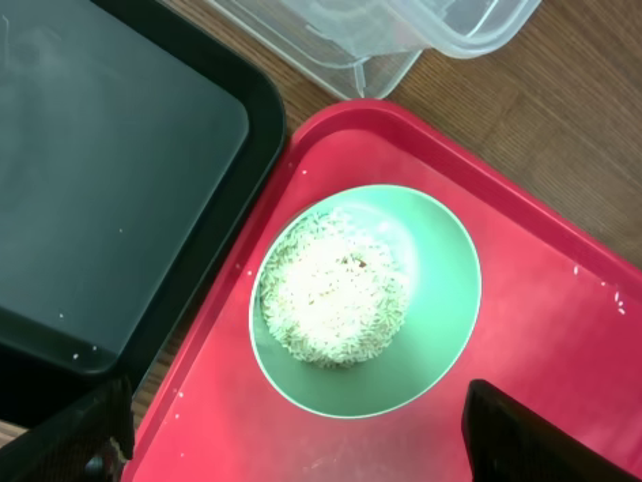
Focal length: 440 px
How distant is the green bowl near <362, 390> from the gripper fingertips? Reply in plain English. Answer: Around 15.8 cm to the green bowl near <362, 390>.
